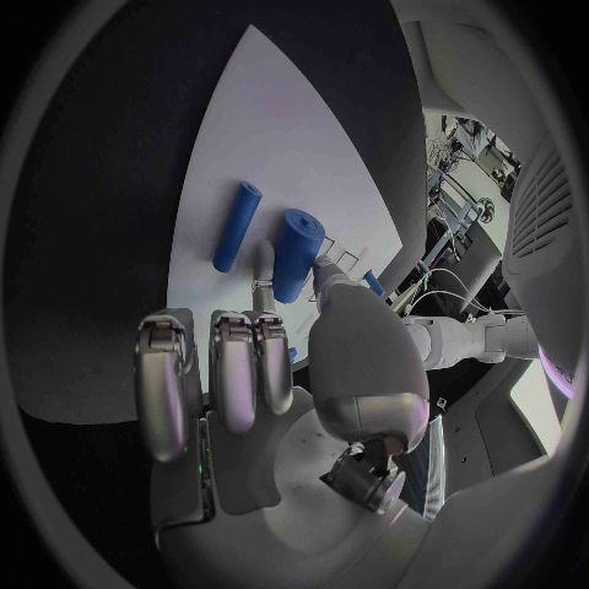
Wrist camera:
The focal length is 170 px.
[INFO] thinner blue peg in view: true
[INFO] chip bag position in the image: chip bag not visible
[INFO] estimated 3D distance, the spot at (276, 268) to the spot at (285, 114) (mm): 86
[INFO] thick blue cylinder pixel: (293, 254)
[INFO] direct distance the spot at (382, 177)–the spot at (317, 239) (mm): 119
